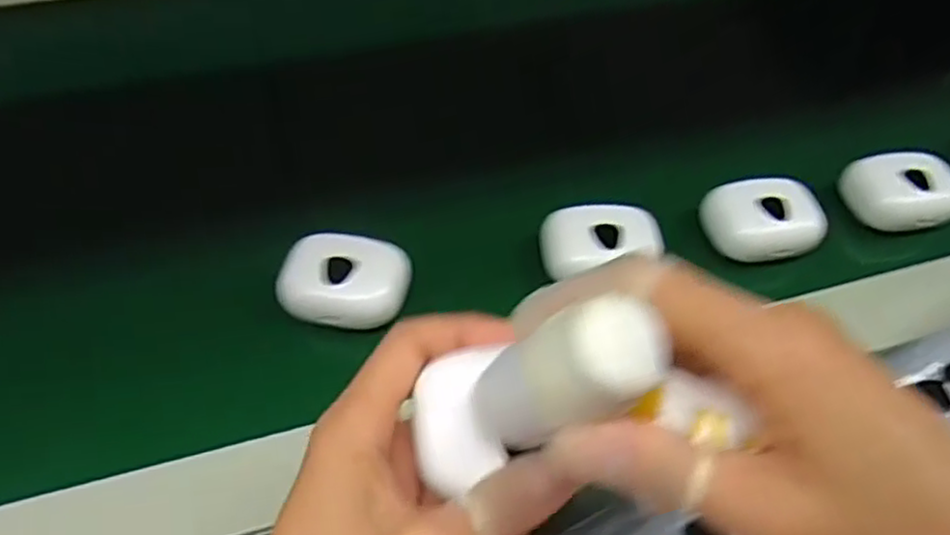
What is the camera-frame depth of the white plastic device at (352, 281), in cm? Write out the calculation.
Edge pixels: (275, 283), (411, 283)
Actual span across the view ≈ 6.7 cm
Apparent span = 411 - 275 = 136 px
Focal length ≈ 710 px
Distance from the camera = focal length × actual span / apparent span = 710 × 6.7 / 136 = 35.0 cm
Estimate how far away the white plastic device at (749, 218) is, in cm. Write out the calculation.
Edge pixels: (699, 220), (827, 220)
Actual span across the view ≈ 6.9 cm
Apparent span = 827 - 699 = 128 px
Distance from the camera = focal length × actual span / apparent span = 710 × 6.9 / 128 = 38.3 cm
